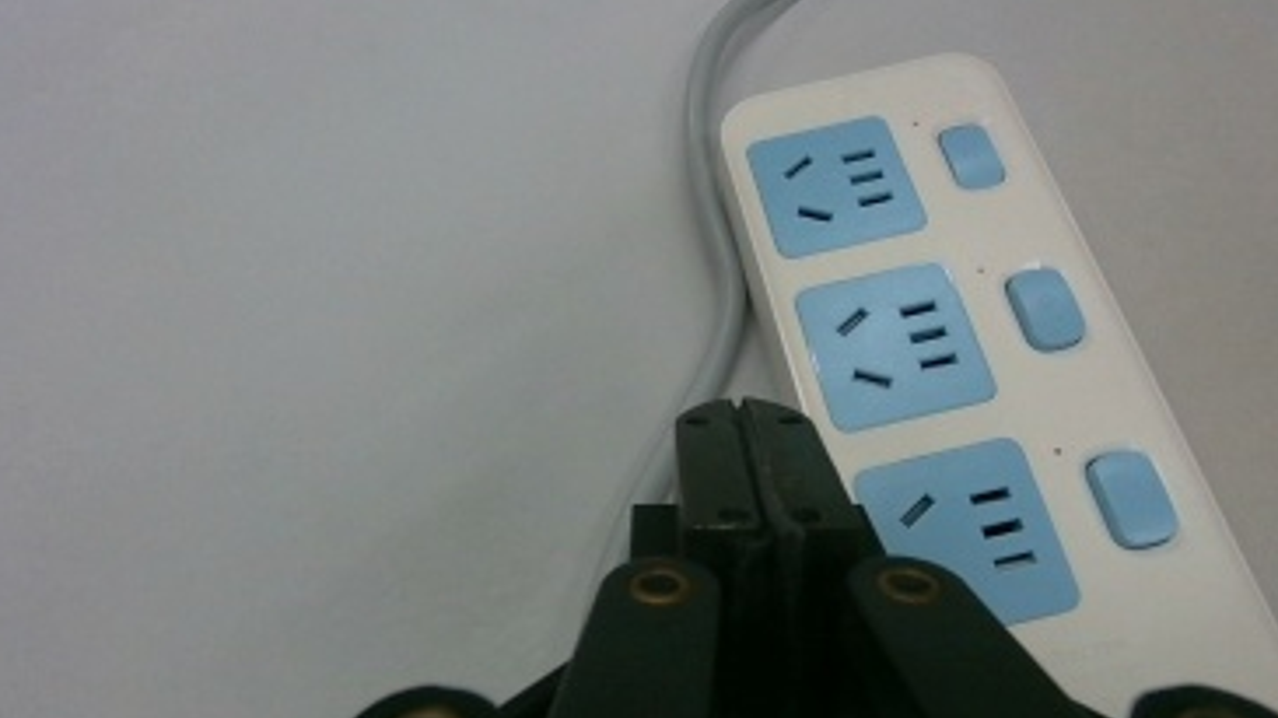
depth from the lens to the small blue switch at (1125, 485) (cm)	14.5
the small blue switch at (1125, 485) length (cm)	1.8
